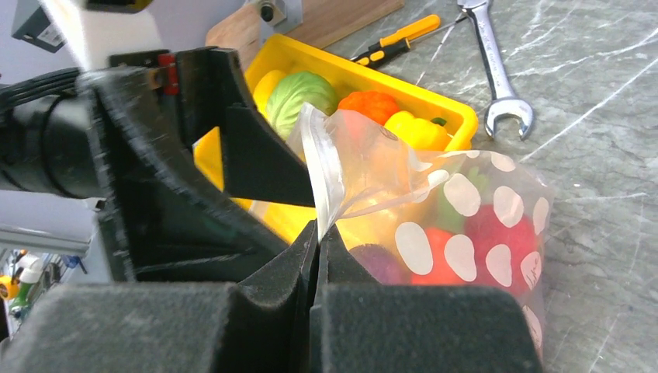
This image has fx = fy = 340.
Question: Quick one: the spot at pixel (47,246) nearer the lens than the silver wrench? (Y/N)
Answer: N

Question: Which is the more faraway one, the spot at pixel (478,87) or the yellow pepper at (416,129)?
Answer: The spot at pixel (478,87), I'd say.

Question: So how far away from us is the spot at pixel (346,99) in this picture?
Answer: Approximately 40.2 centimeters.

Question: How far is the spot at pixel (365,184) from the spot at pixel (611,84)?
Answer: Around 30.5 centimeters.

Question: At which pixel can you see a yellow-handled screwdriver, and how far away, in cm?
Answer: (396,39), 45.2 centimeters

Question: is there a cabbage here
(Y/N)
Answer: Y

